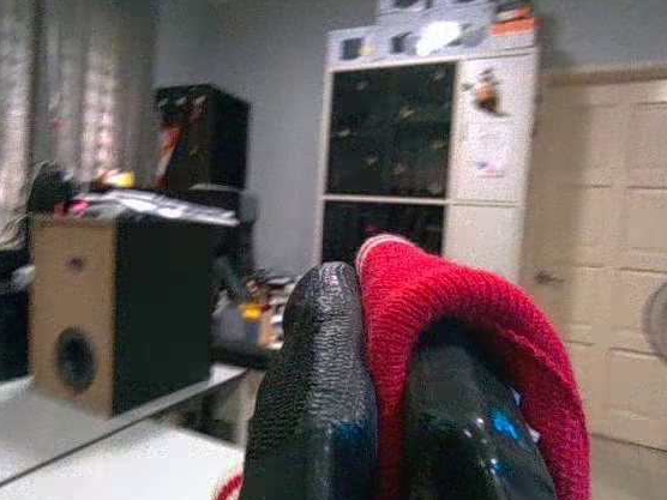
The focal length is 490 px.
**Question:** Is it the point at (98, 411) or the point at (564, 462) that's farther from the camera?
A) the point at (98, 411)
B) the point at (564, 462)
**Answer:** A

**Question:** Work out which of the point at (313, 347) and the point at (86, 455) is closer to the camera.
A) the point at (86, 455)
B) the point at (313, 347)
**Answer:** B

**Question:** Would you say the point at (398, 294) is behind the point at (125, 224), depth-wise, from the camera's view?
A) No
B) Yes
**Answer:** A

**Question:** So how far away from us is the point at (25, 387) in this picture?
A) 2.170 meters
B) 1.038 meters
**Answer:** B

